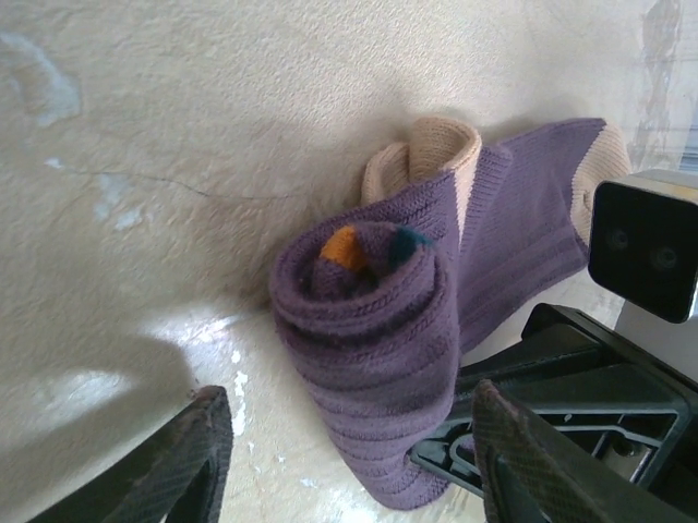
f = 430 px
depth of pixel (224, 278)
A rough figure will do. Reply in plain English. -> The camera is 10 cm from pixel (224, 278).
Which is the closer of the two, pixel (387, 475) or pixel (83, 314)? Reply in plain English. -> Pixel (83, 314) is closer.
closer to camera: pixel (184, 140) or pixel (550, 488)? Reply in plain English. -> Pixel (550, 488) is the nearer one.
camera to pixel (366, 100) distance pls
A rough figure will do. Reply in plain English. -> That's 12 cm.
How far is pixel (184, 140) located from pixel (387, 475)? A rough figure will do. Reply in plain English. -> ~10 cm
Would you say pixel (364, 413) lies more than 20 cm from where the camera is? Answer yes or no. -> no
